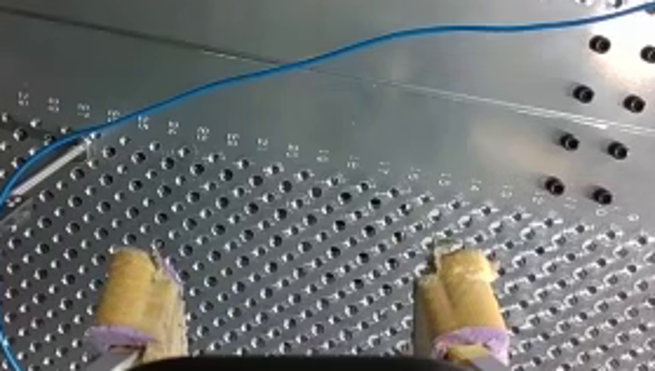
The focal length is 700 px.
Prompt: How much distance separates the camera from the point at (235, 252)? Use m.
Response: roughly 0.481 m

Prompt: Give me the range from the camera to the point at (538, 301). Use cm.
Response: roughly 48.2 cm

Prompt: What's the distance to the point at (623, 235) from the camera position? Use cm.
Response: roughly 46.3 cm

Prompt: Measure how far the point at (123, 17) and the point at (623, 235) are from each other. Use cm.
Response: roughly 34.5 cm

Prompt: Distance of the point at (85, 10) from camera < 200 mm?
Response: no

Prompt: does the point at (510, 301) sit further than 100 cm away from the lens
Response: no

